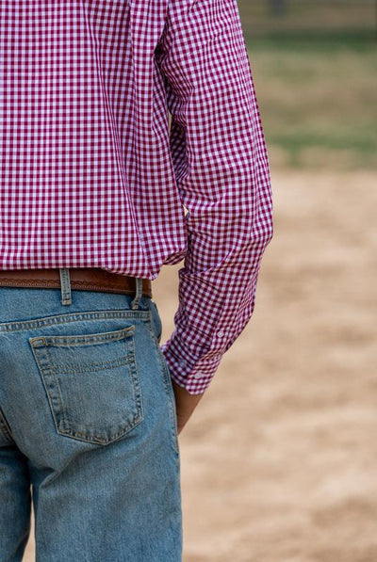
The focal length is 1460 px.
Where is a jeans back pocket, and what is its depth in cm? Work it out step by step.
Position in the image: (90, 383)
Opposite edges: (66, 335), (119, 438)
Size in pixels = sqrt((119 - 66)**2 + (438 - 335)**2) = 116 px
Actual size ~ 15.9 cm
Distance = focal length * actual size / size in pixels = 1460 * 15.9 / 116 = 200.1 cm
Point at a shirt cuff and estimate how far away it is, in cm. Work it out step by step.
Position in the image: (190, 366)
Opposite edges: (160, 345), (211, 379)
Size in pixels = sqrt((211 - 160)**2 + (379 - 345)**2) = 61 px
Actual size ~ 9.3 cm
Distance = focal length * actual size / size in pixels = 1460 * 9.3 / 61 = 222.6 cm
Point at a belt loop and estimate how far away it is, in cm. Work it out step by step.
Position in the image: (65, 285)
Opposite edges: (64, 267), (66, 303)
Size in pixels = sqrt((66 - 64)**2 + (303 - 267)**2) = 36 px
Actual size ~ 4.9 cm
Distance = focal length * actual size / size in pixels = 1460 * 4.9 / 36 = 198.7 cm
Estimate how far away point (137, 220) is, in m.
2.073
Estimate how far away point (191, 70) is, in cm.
200.1
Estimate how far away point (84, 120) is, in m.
1.983
